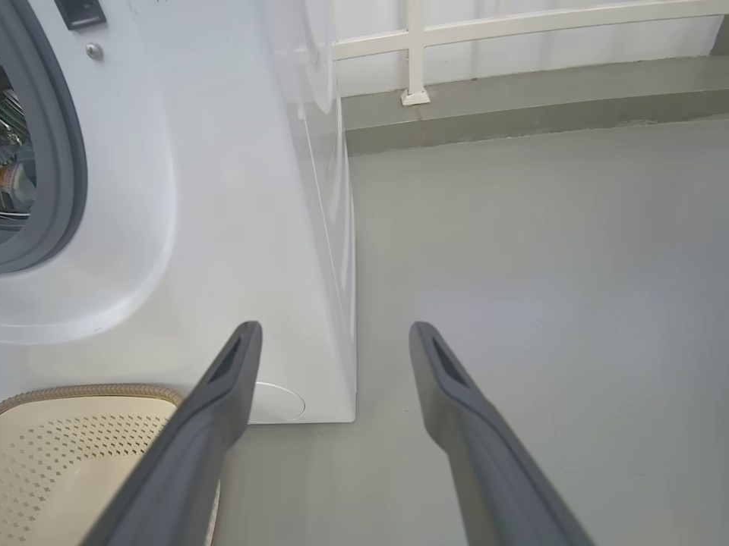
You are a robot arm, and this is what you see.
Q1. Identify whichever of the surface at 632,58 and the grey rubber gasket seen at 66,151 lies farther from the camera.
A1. The surface at 632,58

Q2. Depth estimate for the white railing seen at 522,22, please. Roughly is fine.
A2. ~854 mm

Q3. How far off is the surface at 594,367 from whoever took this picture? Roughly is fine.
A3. ~493 mm

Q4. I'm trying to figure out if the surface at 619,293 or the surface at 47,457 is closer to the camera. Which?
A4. The surface at 47,457

